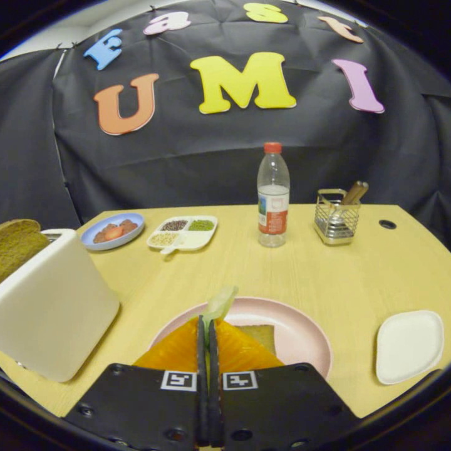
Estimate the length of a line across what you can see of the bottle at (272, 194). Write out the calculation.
Actual size ~ 6.0 cm
Endpoints: (258, 194), (289, 194)
Size in the image = 289 - 258 = 31 px
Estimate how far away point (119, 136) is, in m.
0.692
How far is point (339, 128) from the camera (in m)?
0.556
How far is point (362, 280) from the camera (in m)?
0.279
